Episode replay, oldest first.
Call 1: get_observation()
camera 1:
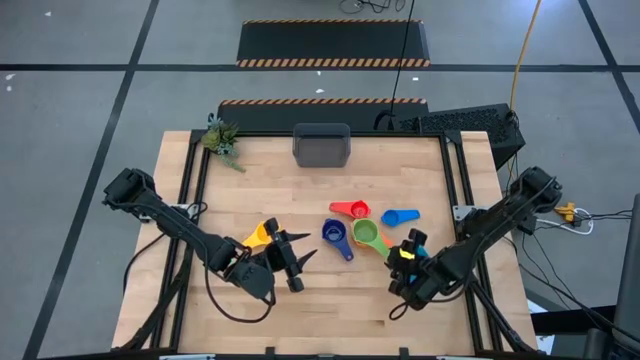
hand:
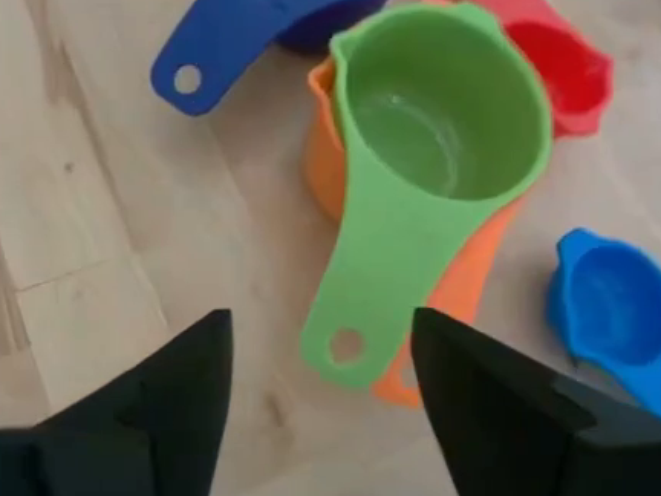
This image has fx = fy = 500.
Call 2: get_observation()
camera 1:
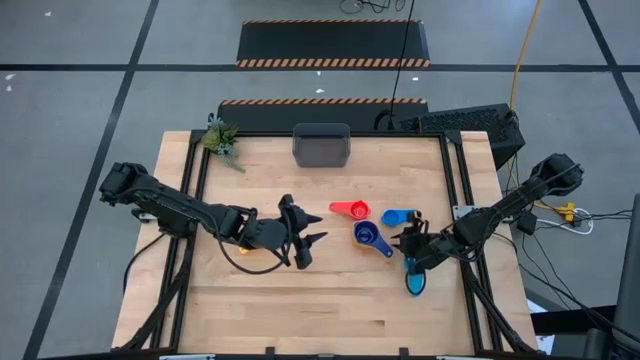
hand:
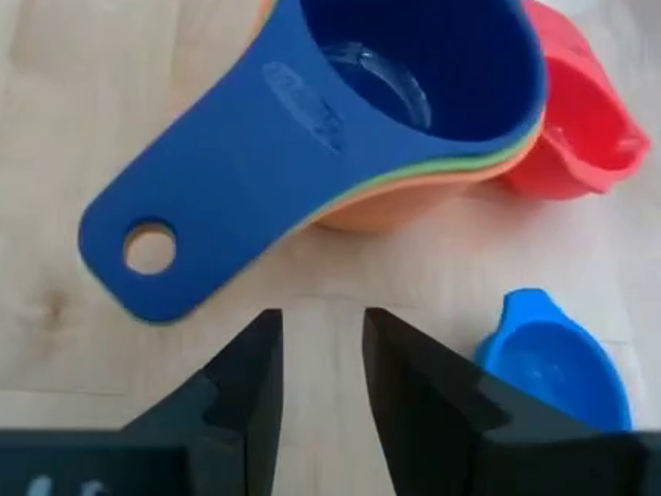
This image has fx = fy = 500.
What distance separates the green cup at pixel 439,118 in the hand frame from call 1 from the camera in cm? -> 21cm
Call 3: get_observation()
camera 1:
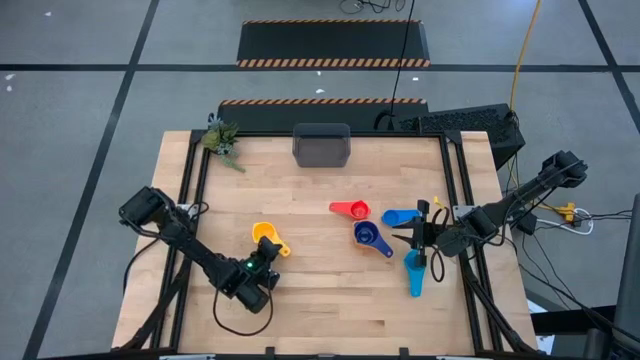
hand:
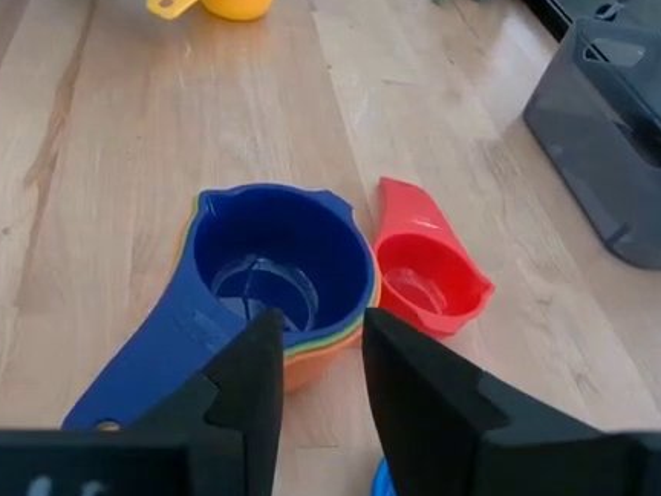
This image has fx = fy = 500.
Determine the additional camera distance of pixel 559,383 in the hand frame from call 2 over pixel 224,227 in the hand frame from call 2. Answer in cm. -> 7cm
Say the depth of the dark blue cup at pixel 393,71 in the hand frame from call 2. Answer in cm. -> 17cm
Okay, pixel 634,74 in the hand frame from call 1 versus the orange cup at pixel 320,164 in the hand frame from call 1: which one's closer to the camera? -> the orange cup at pixel 320,164 in the hand frame from call 1
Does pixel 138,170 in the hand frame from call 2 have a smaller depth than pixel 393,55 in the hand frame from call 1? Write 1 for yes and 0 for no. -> 1
